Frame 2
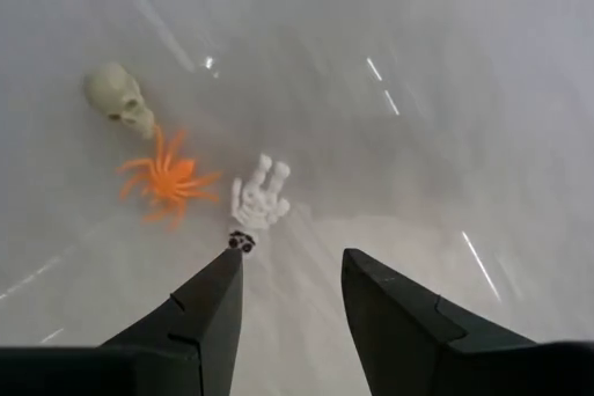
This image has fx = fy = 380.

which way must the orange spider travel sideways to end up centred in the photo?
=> right
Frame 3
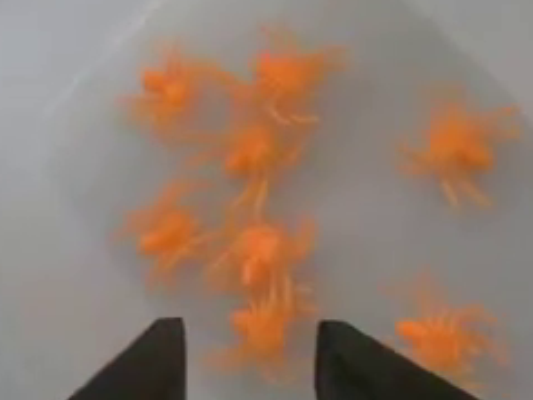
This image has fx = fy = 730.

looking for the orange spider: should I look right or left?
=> left
